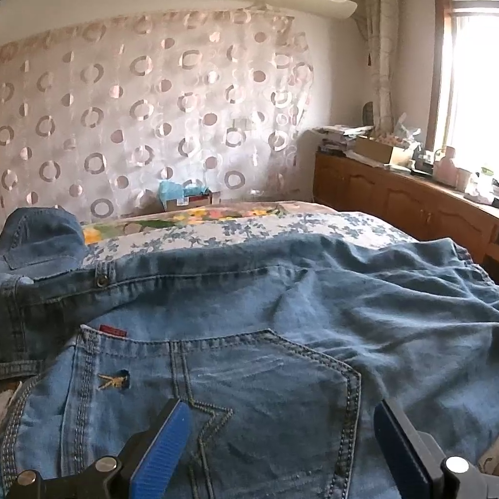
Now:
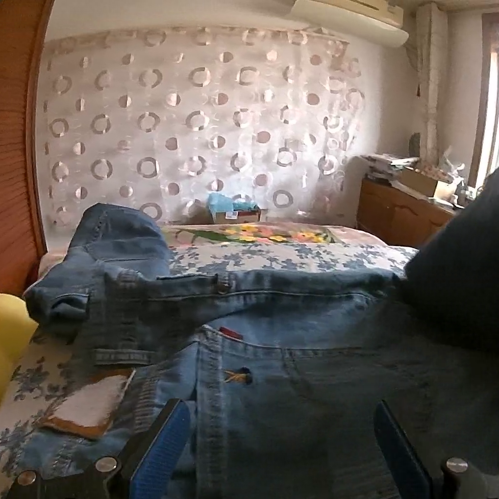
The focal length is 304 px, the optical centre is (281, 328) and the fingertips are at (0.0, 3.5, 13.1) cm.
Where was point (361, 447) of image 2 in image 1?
[255, 462]
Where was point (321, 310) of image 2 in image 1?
[227, 289]
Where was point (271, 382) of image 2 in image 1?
[150, 385]
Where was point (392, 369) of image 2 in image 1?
[307, 355]
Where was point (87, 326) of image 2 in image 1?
out of view
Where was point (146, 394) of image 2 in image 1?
[17, 410]
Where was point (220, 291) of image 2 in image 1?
[99, 284]
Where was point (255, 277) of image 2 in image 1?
[139, 262]
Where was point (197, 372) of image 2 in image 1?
[70, 381]
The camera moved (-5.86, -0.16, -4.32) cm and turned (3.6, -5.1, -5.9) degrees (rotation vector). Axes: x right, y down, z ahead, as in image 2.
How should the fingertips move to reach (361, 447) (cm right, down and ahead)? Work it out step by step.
Same point in image 1: (255, 462)
Lens distortion: too large to triangulate
Estimated depth: about 18.0 cm
Right of the camera: about 5.1 cm
Down from the camera: about 7.7 cm
Offset = (right, down, depth) - fingertips = (5.1, 7.7, 18.0) - (0.0, 3.5, 13.1) = (5.1, 4.2, 4.9) cm
Between the fingers? no
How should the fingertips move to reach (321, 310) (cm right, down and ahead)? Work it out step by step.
Same point in image 1: (227, 289)
Lens distortion: small
With the camera's turn undone = (227, 289) rotated by (-3.6, 5.1, 5.9) degrees = (258, 305)
Shift in x = 258 - 321 = -63 px
Pixels from centre = 258 - 281 = -23 px
Depth = (focal length * move right - pixels from centre * move ahead) / shift = (304 * (-5.86) - (-23) * (-4.32)) / (-63) = (-1781.44 - 99.36) / (-63) = -1880.8 / (-63) = 29.9 cm
Right of the camera = (x - centre x) * depth / focal length = (321 - 281) * 29.9 / 304 = 3.9 cm
Down from the camera = (y - centre y) * depth / focal length = (310 - 328) * 29.9 / 304 = -1.8 cm
Offset = (right, down, depth) - fingertips = (3.9, -1.8, 29.9) - (0.0, 3.5, 13.1) = (3.9, -5.3, 16.8) cm
Between the fingers? no
